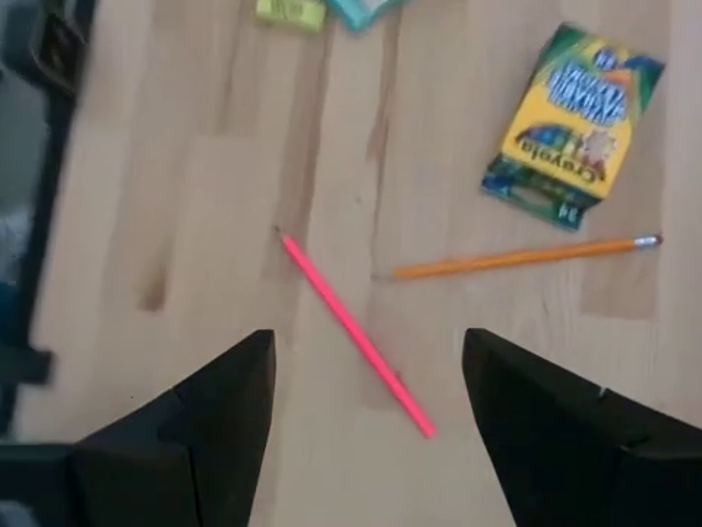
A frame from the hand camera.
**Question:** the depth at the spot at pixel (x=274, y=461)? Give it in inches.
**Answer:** approximately 12.1 inches

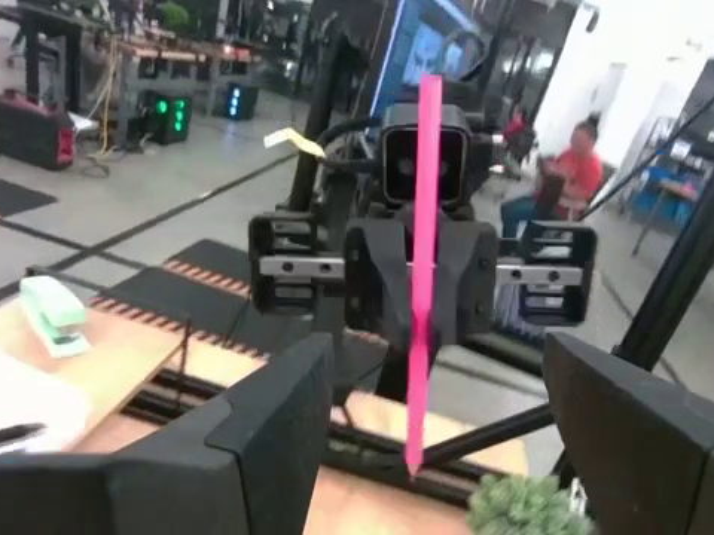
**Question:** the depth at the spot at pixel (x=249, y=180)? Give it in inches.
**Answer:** approximately 175.1 inches

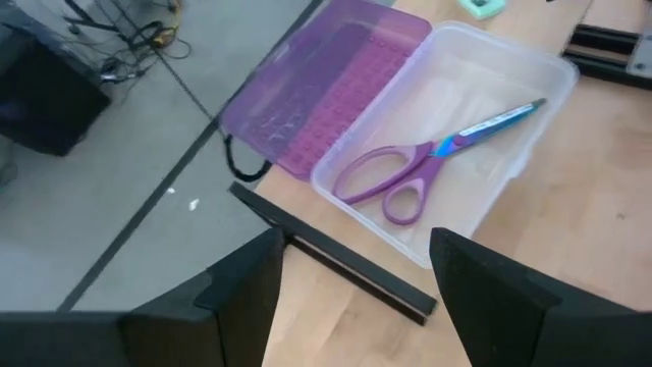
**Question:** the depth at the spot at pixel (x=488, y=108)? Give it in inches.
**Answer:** approximately 12.0 inches

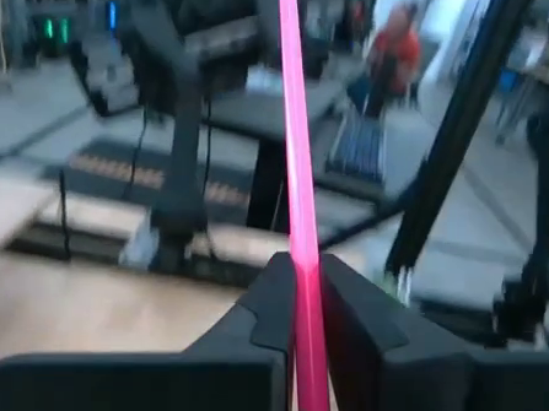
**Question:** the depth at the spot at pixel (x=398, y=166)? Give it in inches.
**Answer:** approximately 42.6 inches

